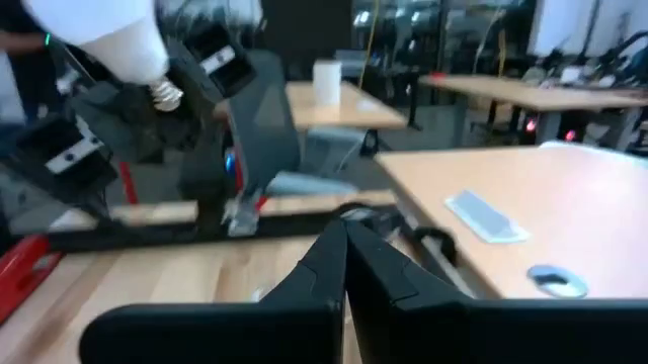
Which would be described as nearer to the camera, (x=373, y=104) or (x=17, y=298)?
(x=17, y=298)

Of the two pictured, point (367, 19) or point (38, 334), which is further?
point (367, 19)

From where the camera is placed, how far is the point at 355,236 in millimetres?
92

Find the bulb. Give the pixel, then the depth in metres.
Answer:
[101, 29], 0.158 metres

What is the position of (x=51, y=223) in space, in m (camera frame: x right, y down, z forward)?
(-0.552, 0.089, 0.664)

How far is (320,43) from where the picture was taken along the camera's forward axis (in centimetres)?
441.0

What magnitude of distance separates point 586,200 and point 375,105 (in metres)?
1.547

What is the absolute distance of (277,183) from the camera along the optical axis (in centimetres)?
92.7

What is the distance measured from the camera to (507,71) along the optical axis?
141.25 inches

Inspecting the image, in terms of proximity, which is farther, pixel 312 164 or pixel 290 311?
pixel 312 164

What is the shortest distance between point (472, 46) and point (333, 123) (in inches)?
151.92

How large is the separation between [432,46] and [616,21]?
2068mm

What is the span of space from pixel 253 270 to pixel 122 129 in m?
0.352

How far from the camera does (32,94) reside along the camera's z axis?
182.2cm

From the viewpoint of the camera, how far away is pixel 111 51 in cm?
17.1

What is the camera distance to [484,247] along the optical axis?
1.945 ft

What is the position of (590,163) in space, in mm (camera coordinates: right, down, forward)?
(850, -54, 1027)

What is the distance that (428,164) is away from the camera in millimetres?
1029
